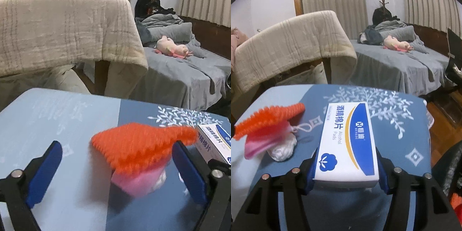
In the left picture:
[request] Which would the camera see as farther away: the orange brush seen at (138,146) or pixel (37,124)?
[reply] pixel (37,124)
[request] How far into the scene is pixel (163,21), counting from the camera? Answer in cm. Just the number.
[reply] 143.7
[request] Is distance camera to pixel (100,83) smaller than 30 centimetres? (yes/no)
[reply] no
